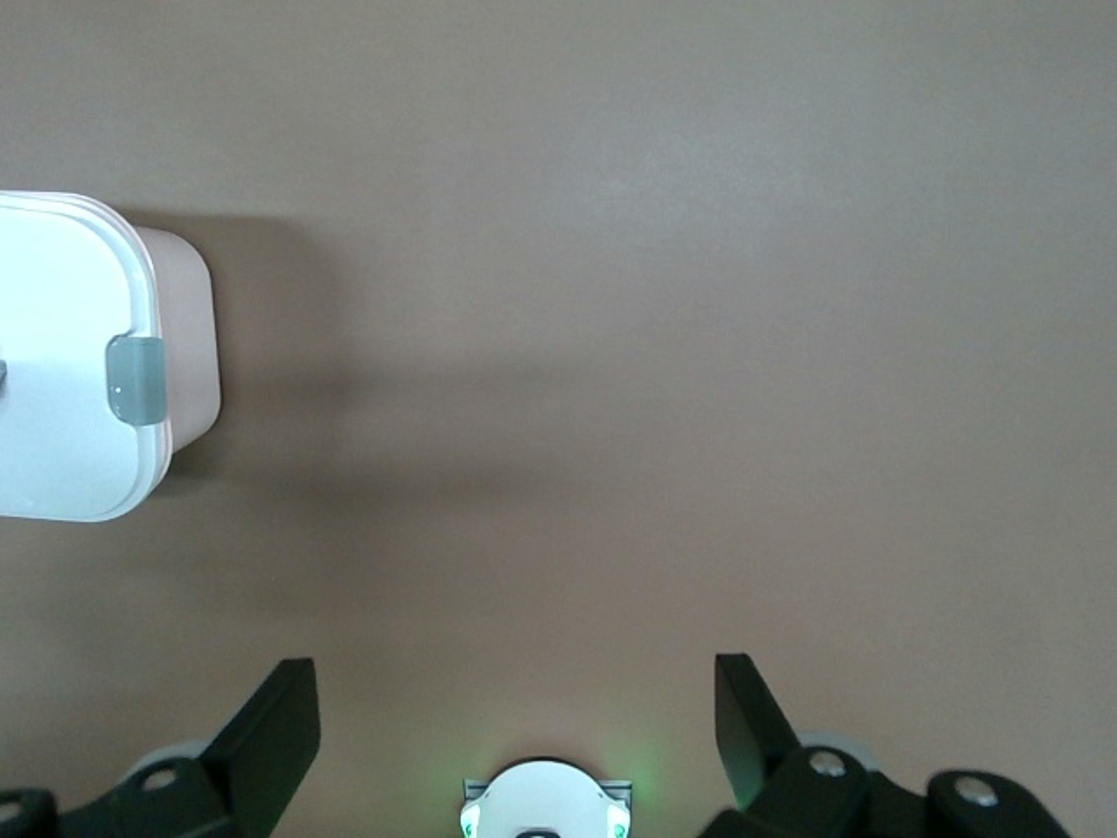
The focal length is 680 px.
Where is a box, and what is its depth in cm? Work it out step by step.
Pixel: (184, 341)
Opposite edges: (109, 208), (109, 519)
Size in pixels = 519 - 208 = 311 px
Real size ≈ 23.8 cm
Distance from the camera = focal length · real size / size in pixels = 680 · 23.8 / 311 = 52.0 cm
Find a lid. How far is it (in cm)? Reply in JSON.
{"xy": [54, 348], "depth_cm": 48.1}
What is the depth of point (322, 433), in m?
0.660
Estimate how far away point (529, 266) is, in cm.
61.7
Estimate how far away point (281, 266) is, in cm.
62.2
